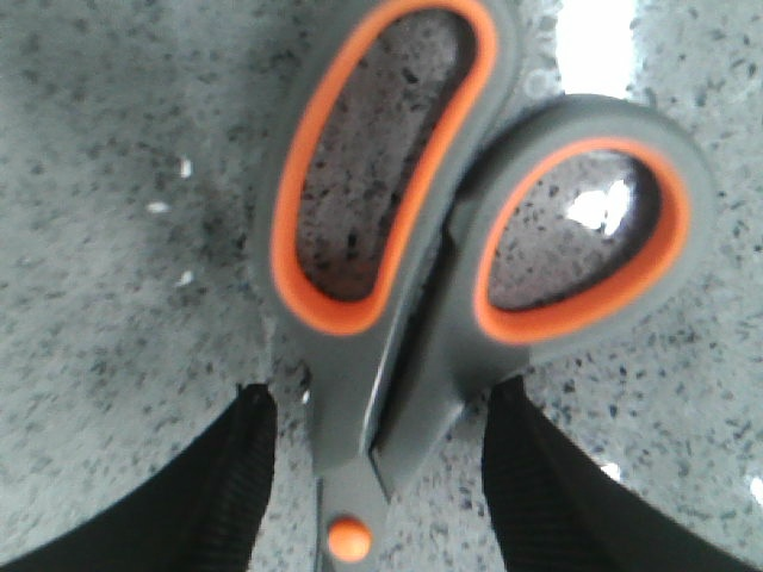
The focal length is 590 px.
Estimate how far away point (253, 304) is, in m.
0.13
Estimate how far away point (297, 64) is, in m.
0.11
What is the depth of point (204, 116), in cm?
11.3
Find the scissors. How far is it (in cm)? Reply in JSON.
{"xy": [374, 434], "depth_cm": 12.7}
